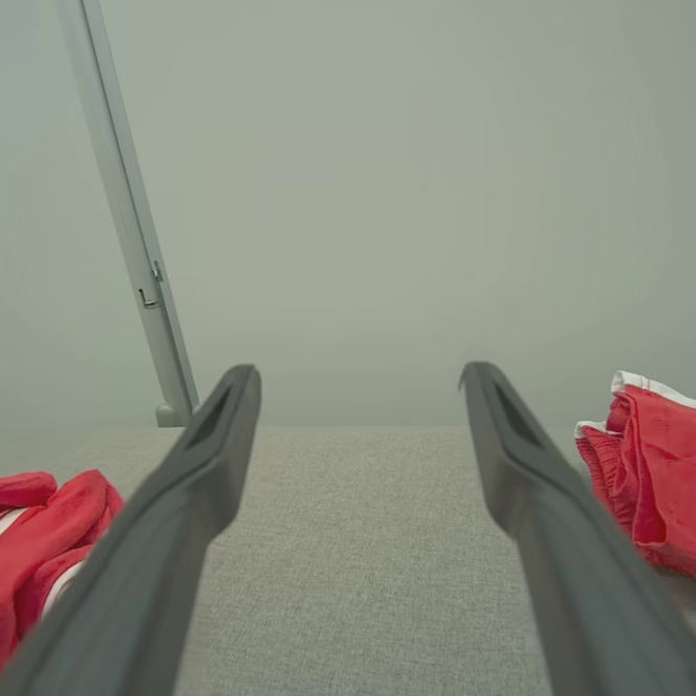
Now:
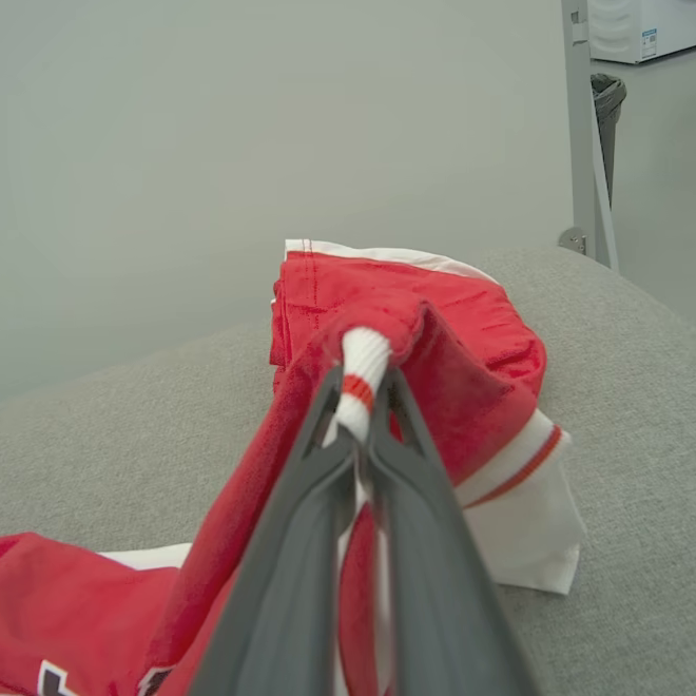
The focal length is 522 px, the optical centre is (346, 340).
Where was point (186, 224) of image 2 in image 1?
[438, 312]
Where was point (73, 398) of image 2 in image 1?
[347, 450]
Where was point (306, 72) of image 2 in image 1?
[603, 206]
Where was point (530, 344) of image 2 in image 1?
out of view
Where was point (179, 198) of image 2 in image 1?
[441, 288]
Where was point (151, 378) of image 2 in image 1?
[425, 455]
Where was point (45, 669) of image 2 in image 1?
out of view
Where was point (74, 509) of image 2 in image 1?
[378, 566]
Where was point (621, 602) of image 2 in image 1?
out of view
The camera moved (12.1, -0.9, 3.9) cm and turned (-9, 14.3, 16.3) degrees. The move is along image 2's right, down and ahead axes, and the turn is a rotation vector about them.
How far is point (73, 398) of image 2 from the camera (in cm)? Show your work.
Same point in image 1: (347, 450)
Lens distortion: small
Corrected for the turn = (347, 450) rotated by (9, -14.3, -16.3) degrees = (237, 383)
Shift in x = 237 − 73 = 164 px
Pixels from centre = 237 − 346 = -109 px
Depth = (focal length × move right − pixels from centre × move ahead) ÷ shift = (522 × 12.1 − (-109) × 3.9) ÷ 164 = (6316.2 − (-425.1)) ÷ 164 = 6741.3 ÷ 164 = 41.1 cm
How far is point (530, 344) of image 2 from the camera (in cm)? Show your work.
Same point in image 1: out of view, so can't triangulate
Depth by eye ≈ 26.0 cm
